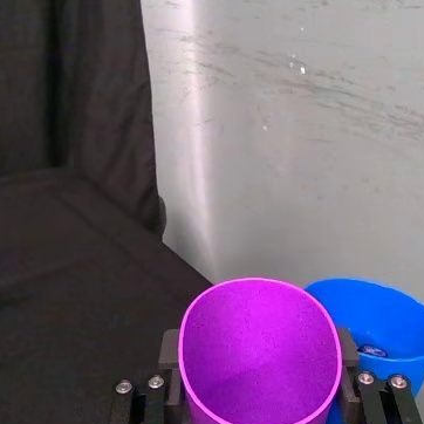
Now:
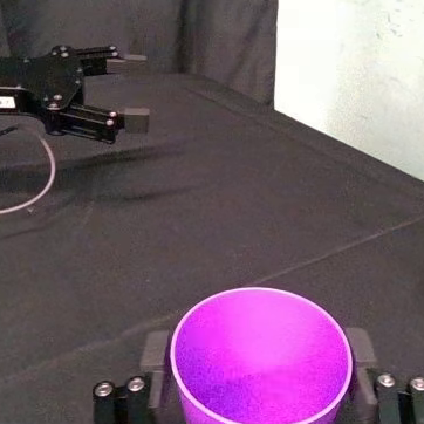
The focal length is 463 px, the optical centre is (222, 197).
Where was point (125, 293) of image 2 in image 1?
out of view
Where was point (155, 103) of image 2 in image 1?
[9, 218]
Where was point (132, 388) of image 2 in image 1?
on the gripper
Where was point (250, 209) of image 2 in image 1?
[69, 390]
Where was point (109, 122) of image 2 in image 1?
out of view
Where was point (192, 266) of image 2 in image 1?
out of view
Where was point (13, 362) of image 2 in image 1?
out of view
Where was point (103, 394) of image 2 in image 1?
on the gripper
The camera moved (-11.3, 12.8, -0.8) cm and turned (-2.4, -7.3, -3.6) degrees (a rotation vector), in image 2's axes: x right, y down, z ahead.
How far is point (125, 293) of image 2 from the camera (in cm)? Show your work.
In image 1: out of view, so can't triangulate
Depth ~ 31.2 cm
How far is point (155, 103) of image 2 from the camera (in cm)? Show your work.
In image 1: (9, 218)
Lens distortion: small
Corrected for the turn = (9, 218) rotated by (2.4, 7.3, 3.6) degrees = (77, 187)
Disparity in y = 187 - 103 = 84 px
Pixels from centre = 187 - 197 = -10 px
Depth = (focal length * move down - pixels from centre * move ahead) / disparity = (463 * 12.8 - (-10) * (-0.8)) / 84 = (5926.4 - 8) / 84 = 5918.4 / 84 = 70.5 cm
